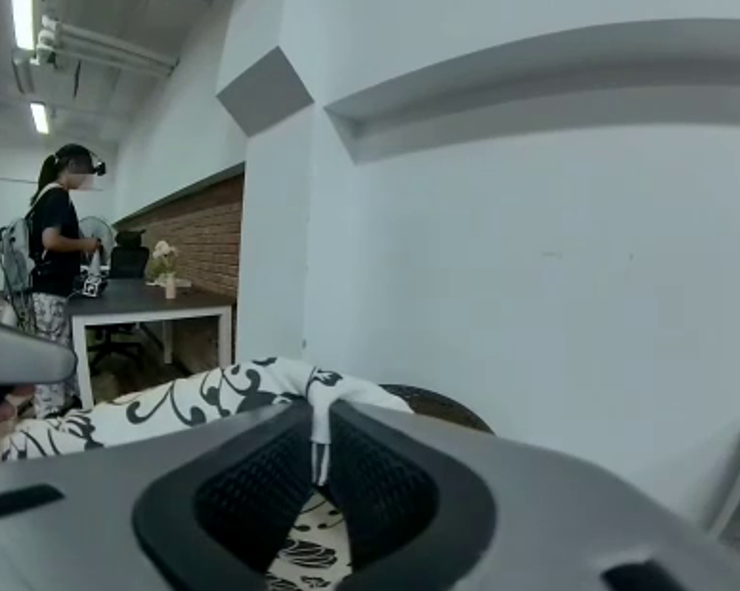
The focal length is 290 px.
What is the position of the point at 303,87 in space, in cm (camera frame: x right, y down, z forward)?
(-17.8, -60.9, 69.5)

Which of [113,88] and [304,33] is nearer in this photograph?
[304,33]

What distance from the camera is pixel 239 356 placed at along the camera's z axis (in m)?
1.053

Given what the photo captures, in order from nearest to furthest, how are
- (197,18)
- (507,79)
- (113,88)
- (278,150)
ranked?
(507,79), (278,150), (197,18), (113,88)

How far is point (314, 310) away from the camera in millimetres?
831

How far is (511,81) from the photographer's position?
1.911ft

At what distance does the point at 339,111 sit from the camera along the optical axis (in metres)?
0.784

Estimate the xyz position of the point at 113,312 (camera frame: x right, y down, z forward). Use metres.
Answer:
(-1.057, 0.105, 0.923)

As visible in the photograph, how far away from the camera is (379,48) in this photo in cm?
61.3

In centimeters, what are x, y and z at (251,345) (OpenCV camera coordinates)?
(-42.8, 19.1, 99.7)

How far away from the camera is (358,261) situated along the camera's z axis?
2.970ft

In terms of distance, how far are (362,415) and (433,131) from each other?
0.814m

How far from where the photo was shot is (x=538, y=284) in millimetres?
626

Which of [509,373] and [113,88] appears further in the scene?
[113,88]

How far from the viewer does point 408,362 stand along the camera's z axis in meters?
0.829

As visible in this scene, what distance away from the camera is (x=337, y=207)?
0.850 m

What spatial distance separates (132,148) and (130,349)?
2.839 meters

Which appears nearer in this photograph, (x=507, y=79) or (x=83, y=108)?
(x=507, y=79)

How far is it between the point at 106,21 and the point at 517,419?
12.884 feet

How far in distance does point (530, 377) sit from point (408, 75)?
775 millimetres

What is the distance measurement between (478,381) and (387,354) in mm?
271

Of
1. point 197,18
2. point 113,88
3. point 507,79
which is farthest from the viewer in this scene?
point 113,88

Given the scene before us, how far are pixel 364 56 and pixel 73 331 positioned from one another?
1450 mm
